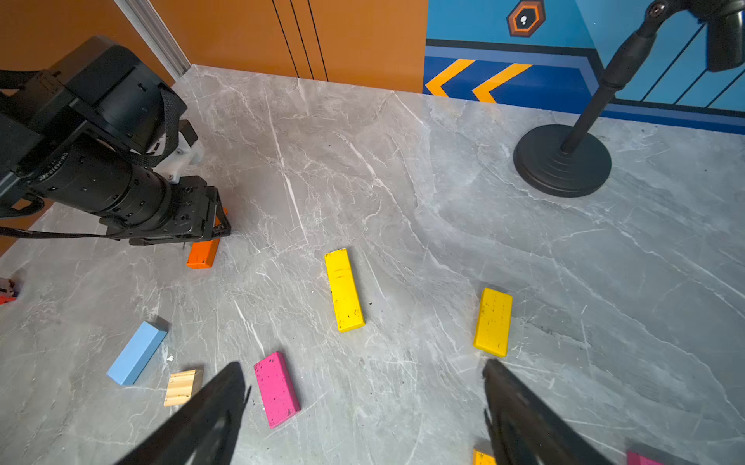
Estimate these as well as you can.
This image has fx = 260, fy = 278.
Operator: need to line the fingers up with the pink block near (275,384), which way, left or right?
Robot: left
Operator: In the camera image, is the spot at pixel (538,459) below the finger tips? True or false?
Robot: true
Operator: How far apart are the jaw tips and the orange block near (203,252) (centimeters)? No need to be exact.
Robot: 35
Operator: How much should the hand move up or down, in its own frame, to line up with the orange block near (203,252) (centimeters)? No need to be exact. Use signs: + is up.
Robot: -10
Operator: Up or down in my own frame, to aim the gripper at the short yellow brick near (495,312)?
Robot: down
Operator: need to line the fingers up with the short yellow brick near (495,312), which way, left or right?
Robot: right
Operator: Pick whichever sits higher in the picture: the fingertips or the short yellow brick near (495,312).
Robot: the short yellow brick near (495,312)
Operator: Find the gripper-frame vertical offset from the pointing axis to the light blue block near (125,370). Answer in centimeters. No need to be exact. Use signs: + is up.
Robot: -18
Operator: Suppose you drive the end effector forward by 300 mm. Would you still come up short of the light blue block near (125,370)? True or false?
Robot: false
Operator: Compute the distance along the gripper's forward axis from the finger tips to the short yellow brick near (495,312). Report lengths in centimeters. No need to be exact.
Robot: 15
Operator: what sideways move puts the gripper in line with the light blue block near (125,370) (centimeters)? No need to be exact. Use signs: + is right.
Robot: -28
